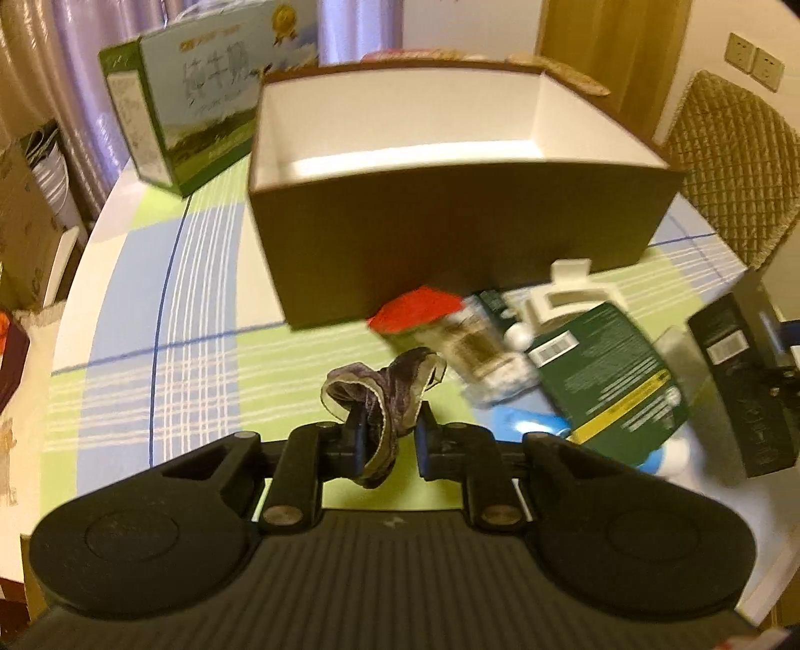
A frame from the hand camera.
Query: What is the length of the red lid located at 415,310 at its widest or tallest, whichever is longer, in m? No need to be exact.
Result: Around 0.06 m, longest side.
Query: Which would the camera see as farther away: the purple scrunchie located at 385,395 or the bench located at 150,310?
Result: The bench sits farther back.
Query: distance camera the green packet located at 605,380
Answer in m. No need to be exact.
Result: Depth: 0.21 m.
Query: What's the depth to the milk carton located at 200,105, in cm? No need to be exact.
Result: That's 32 cm.
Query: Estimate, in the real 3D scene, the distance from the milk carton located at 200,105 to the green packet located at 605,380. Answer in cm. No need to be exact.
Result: Just about 45 cm.
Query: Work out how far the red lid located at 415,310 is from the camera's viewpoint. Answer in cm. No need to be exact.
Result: Close to 23 cm.
